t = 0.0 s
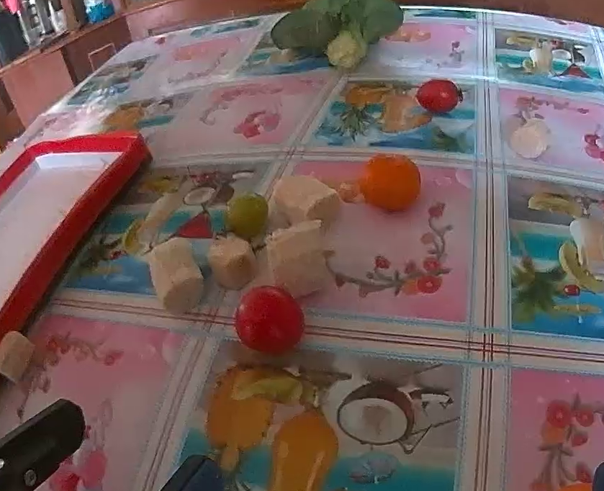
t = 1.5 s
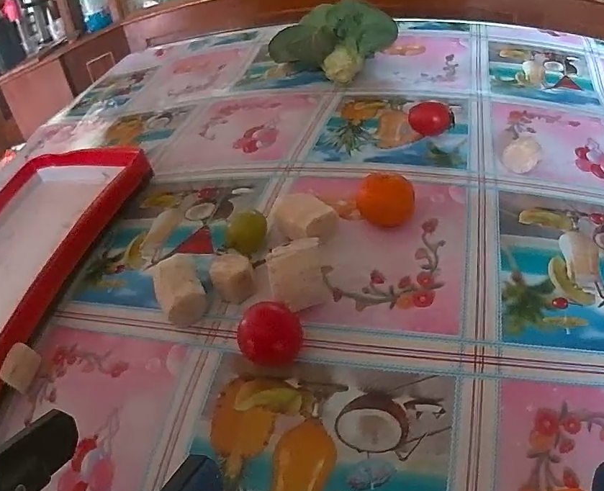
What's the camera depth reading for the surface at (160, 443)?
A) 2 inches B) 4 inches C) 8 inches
C
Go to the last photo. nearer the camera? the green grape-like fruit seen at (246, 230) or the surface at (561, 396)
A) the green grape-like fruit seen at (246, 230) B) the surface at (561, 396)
B
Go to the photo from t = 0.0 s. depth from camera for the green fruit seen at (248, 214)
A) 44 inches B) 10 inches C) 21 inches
B
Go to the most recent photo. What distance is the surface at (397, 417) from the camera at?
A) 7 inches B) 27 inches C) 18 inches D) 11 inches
A
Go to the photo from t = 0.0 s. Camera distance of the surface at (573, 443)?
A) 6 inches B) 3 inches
A
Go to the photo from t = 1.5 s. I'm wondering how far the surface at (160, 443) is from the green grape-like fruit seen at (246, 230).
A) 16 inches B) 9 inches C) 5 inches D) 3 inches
C
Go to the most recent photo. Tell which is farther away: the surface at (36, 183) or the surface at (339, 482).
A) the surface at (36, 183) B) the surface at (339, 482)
A
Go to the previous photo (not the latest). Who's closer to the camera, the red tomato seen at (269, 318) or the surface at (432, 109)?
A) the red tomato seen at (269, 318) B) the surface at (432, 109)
A
